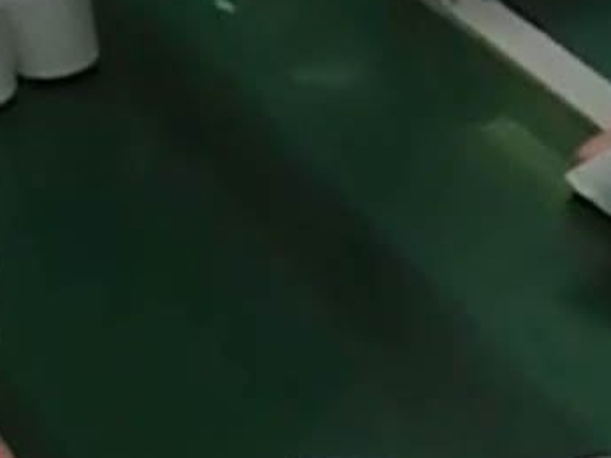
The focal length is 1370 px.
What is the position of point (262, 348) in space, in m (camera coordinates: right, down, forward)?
(-0.040, 0.110, 1.259)

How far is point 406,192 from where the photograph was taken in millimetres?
1154

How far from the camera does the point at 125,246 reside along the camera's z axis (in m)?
1.108

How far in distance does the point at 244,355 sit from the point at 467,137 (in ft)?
1.096

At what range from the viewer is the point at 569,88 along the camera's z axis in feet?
3.403

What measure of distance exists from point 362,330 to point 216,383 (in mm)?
138

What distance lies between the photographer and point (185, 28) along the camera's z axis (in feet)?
3.247

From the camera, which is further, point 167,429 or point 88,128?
point 167,429

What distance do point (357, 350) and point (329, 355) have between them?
2.5cm

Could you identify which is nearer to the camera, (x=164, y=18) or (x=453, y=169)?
(x=164, y=18)

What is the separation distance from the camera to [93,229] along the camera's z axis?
1056 mm

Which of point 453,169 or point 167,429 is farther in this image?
point 167,429

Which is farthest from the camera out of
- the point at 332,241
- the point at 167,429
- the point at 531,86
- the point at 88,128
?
the point at 167,429

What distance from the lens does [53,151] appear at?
89.8cm

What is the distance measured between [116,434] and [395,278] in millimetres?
299

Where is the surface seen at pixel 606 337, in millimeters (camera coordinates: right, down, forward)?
(164, 59, 742)

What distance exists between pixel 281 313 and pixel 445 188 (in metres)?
0.198

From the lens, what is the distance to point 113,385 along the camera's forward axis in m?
1.254

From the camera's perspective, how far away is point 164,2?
941 mm

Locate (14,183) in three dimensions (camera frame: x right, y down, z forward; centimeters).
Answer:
(-19.2, -3.0, 91.3)

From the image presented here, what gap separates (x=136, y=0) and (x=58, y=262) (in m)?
0.266

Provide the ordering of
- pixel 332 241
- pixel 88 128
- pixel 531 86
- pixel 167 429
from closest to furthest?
pixel 88 128 < pixel 531 86 < pixel 332 241 < pixel 167 429

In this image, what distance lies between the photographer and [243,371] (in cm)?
128.6
